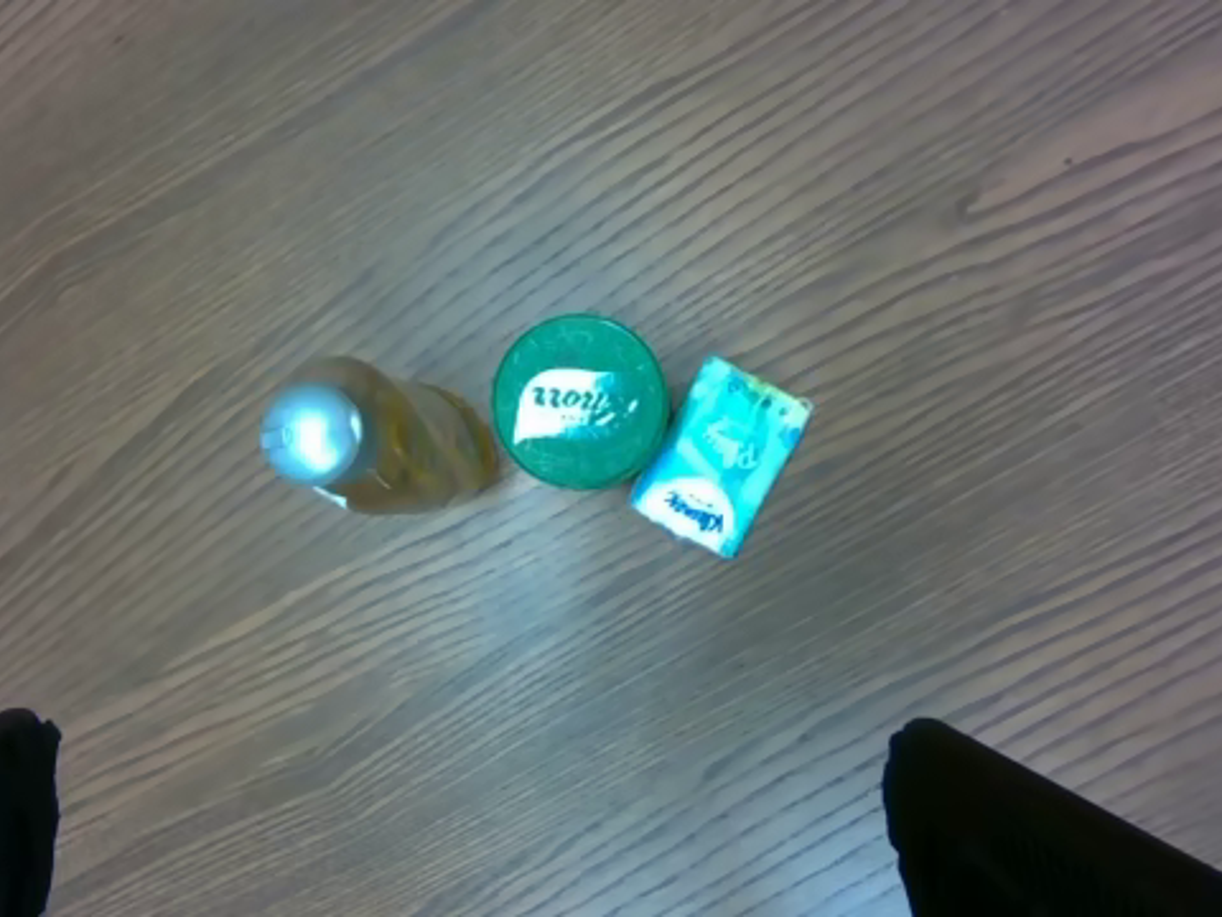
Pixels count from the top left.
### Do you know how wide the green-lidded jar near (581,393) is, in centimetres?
Close to 6.3 cm.

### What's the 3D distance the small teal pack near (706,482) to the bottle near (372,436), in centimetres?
Somewhere around 16.5 cm.

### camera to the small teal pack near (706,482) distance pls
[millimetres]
It's 347 mm away.

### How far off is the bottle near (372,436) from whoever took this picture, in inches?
About 9.4 in.

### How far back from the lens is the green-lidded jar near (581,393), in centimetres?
29.7 cm, roughly.

